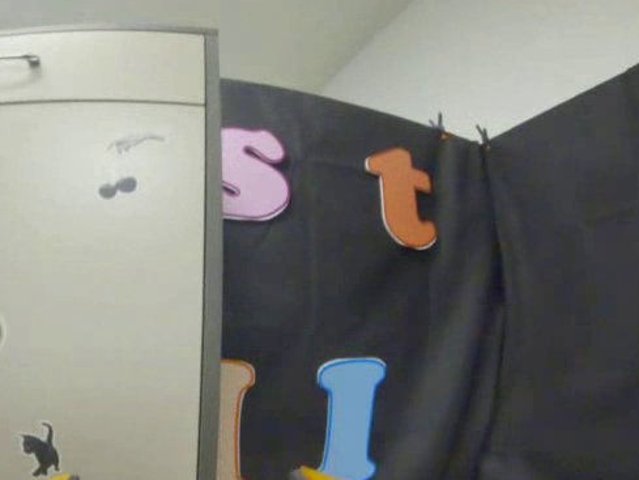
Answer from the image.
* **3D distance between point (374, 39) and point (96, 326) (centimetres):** 207.8
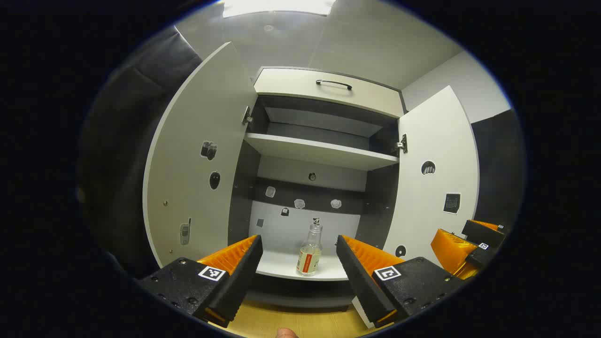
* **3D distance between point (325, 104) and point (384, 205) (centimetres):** 42.2
